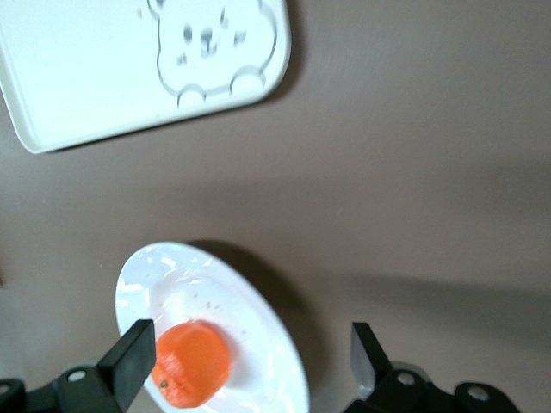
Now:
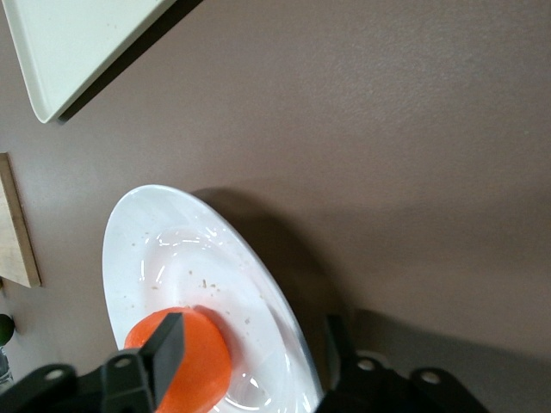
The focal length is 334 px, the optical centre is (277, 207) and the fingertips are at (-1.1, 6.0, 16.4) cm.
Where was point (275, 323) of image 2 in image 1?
[266, 332]
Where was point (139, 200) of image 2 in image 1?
[151, 252]
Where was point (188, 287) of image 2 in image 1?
[191, 306]
